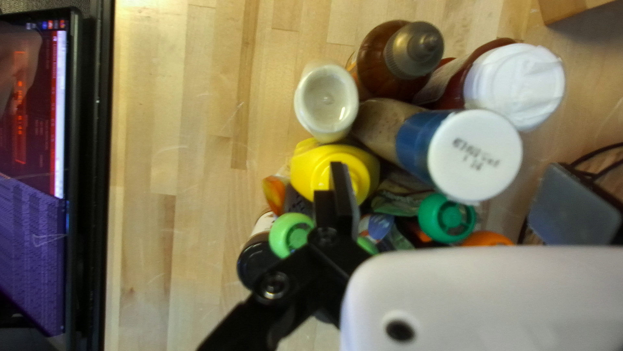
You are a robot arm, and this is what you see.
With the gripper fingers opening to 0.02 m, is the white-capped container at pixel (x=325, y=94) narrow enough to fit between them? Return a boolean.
False
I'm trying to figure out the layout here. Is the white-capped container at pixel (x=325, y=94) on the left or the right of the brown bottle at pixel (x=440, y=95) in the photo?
left
